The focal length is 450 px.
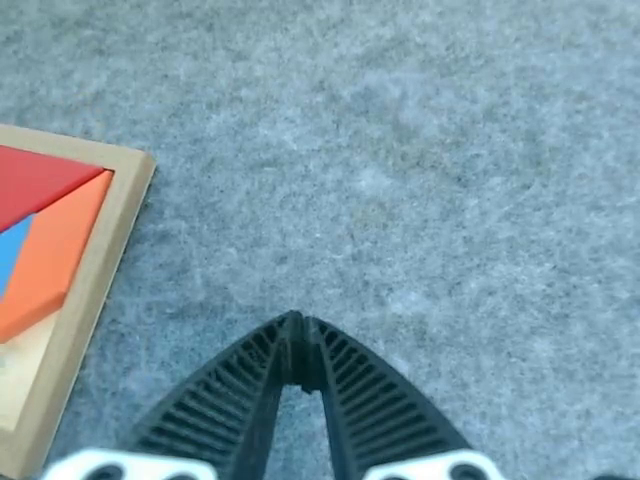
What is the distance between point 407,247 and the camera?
15.0 centimetres

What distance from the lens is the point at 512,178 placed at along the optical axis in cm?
15.0

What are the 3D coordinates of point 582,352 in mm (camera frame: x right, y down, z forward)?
(73, 33, 132)

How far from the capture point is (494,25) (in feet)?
0.547

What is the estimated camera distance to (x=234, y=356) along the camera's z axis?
10.6 cm

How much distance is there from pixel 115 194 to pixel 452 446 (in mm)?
143

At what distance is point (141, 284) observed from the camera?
164 millimetres

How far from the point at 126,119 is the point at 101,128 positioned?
1.1 cm

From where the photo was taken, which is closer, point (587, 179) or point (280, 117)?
point (587, 179)

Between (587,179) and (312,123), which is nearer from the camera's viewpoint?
(587,179)

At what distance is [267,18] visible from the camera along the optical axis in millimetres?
188

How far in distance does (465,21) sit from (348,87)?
50 millimetres

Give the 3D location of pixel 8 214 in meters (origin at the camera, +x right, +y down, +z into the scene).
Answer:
(-0.123, -0.010, 0.171)

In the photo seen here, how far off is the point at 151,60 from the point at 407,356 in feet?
0.524

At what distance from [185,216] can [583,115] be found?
143 millimetres

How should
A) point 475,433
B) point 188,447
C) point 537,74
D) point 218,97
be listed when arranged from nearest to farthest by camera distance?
point 188,447, point 475,433, point 537,74, point 218,97

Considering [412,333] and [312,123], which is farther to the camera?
[312,123]

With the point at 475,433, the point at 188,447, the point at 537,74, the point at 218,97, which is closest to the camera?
the point at 188,447

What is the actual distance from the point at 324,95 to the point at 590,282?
111mm

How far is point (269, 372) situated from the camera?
0.338 ft

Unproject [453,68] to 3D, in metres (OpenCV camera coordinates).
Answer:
(0.044, -0.063, 0.165)

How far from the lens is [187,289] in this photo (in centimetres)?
16.0

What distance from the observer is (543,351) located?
0.134 meters
